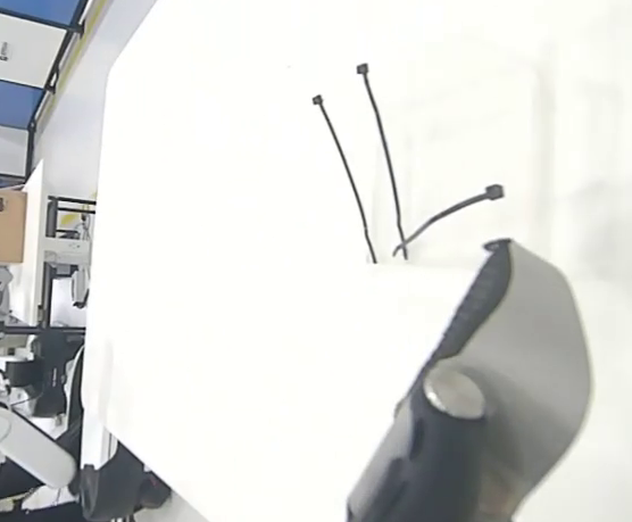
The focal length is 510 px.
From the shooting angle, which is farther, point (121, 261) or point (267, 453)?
point (121, 261)

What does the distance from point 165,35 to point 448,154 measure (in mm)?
485

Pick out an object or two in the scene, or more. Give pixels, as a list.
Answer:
- zip ties (387, 163)

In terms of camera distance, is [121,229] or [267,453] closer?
[267,453]

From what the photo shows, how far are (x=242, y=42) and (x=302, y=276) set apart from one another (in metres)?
0.237

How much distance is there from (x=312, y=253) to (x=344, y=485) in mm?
146

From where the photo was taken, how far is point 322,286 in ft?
1.142

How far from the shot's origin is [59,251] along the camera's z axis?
189.3 centimetres

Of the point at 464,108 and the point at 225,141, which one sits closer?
the point at 464,108

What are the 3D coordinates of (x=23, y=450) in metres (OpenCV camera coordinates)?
(-0.909, 0.592, 1.429)

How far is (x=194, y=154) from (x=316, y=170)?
0.216 metres

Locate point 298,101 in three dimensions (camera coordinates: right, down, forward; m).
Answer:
(-0.017, -0.120, 0.381)

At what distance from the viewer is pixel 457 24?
275 mm

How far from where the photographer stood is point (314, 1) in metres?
0.369

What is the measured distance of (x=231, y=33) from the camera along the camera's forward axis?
471 mm

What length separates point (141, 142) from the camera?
67.2 centimetres

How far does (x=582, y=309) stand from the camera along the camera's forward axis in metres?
0.218

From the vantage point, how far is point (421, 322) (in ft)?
0.914
